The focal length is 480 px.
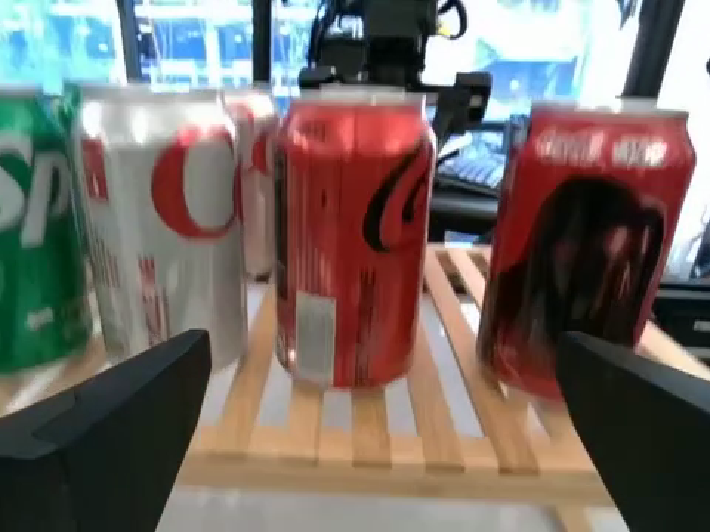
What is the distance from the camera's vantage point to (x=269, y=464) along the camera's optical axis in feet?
0.582

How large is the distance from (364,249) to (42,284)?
13.7cm

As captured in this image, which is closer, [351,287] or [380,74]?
[351,287]

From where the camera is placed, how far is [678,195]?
17.4 cm

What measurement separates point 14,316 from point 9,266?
2.2 centimetres

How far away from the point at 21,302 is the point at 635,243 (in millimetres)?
239

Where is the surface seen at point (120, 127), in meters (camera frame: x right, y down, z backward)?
(-0.083, -0.049, -0.163)

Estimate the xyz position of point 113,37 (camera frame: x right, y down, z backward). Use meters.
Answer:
(-1.600, -1.512, -3.052)

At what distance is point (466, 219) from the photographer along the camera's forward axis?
3.062 ft

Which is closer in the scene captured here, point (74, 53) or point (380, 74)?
point (380, 74)

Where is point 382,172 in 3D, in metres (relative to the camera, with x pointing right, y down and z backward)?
(0.009, -0.033, -0.170)

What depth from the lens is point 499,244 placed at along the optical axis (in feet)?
0.688

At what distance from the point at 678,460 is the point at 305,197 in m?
0.134

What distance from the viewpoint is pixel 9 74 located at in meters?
3.030

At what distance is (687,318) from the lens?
74.6cm

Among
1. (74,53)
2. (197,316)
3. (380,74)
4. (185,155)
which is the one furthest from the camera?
(74,53)

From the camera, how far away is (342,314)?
190 mm

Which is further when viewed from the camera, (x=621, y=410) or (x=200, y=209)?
(x=200, y=209)

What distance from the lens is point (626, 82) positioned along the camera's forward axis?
23.69 inches

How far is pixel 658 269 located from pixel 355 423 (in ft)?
0.430

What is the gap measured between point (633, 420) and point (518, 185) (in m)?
0.126

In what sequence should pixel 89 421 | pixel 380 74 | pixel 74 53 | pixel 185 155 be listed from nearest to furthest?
pixel 89 421, pixel 185 155, pixel 380 74, pixel 74 53

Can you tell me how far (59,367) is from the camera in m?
0.210
